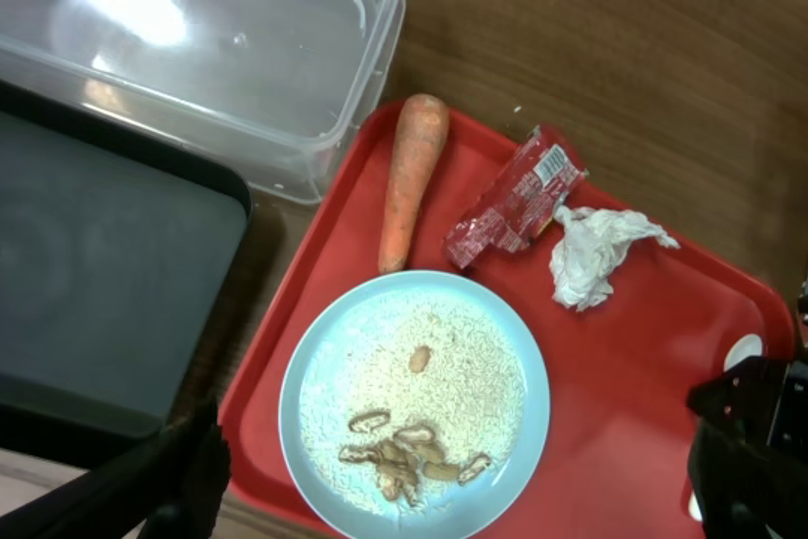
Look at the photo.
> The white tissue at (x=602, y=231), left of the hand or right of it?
right
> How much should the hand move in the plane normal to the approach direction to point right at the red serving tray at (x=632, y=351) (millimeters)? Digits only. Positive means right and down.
(142, 161)
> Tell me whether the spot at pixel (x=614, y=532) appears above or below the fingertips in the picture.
below
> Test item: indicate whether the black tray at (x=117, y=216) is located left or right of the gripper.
left
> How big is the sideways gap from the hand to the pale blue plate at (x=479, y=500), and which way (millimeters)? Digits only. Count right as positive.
15
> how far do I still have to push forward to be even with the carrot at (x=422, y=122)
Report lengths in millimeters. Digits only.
270
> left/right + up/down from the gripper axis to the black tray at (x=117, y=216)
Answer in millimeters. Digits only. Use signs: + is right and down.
(-220, 32)
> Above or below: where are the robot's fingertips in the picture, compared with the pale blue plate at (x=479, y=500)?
above
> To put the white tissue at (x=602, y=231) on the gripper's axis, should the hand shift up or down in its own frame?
down
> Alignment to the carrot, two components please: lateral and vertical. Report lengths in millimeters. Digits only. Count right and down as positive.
(-24, -18)
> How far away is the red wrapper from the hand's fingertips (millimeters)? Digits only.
272
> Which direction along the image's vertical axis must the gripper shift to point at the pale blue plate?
down
